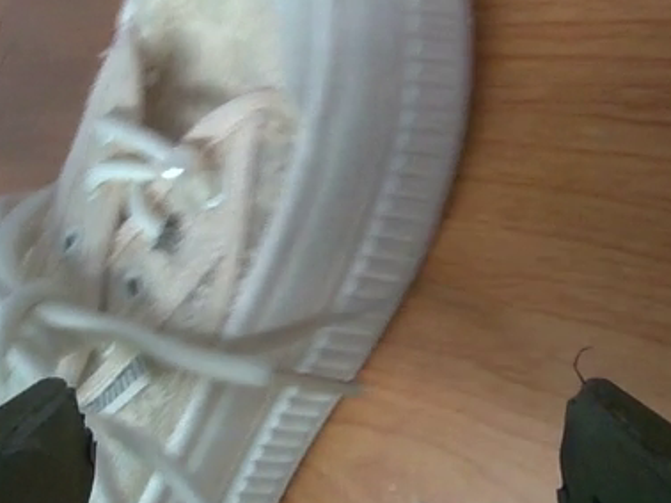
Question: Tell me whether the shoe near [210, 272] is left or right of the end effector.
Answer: Horizontally, the shoe near [210, 272] is offset from the gripper to the left.

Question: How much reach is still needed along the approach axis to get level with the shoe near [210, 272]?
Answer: Along where the gripper points, the separation between its tips and the shoe near [210, 272] is 5.3cm.

